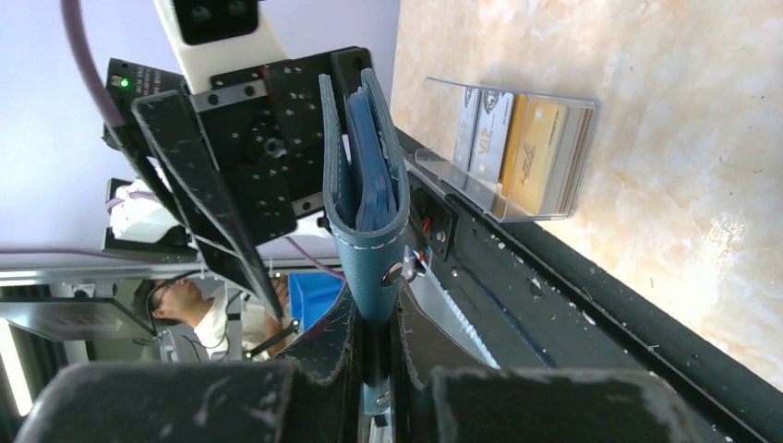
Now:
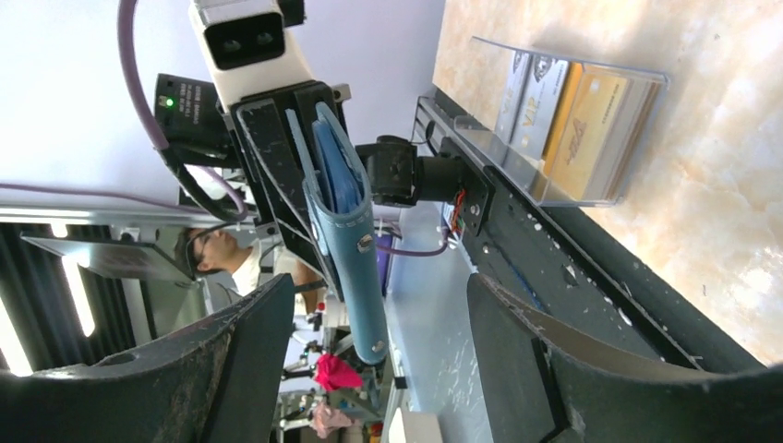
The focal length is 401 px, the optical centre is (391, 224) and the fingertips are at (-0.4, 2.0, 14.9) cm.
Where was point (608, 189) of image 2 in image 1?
[561, 203]
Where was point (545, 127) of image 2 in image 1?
[499, 153]
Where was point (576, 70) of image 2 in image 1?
[521, 101]
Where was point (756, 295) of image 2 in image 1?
[693, 281]
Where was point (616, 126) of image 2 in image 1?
[561, 147]
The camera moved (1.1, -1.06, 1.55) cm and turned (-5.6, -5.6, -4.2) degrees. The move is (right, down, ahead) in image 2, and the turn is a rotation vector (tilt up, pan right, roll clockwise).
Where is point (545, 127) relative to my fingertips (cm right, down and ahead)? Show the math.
Match in image 1: (499, 153)
Lens distortion: small
Corrected for the turn = (499, 153) rotated by (5.6, 5.6, 4.2) degrees = (552, 119)
Disparity in y = 119 - 127 = -8 px, too small to triangulate
Estimated depth ≈ 35.0 cm
Right of the camera = (x - centre x) × depth / focal length = (545 - 391) × 35.0 / 401 = 13.4 cm
Down from the camera = (y - centre y) × depth / focal length = (127 - 224) × 35.0 / 401 = -8.5 cm
From the fingertips = (right, down, depth) - fingertips = (13.4, -8.5, 35.0) - (-0.4, 2.0, 14.9) = (13.8, -10.5, 20.1) cm
Between the fingers? no
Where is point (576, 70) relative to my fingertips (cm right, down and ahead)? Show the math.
Match in image 1: (521, 101)
Lens distortion: small
Corrected for the turn = (521, 101) rotated by (5.6, 5.6, 4.2) degrees = (582, 63)
Disparity in y = 63 - 70 = -7 px, too small to triangulate
Estimated depth ≈ 29.2 cm
Right of the camera ≈ 13.6 cm
Down from the camera ≈ -11.3 cm
From the fingertips = (right, down, depth) - fingertips = (13.6, -11.3, 29.2) - (-0.4, 2.0, 14.9) = (14.0, -13.3, 14.3) cm
Between the fingers? no
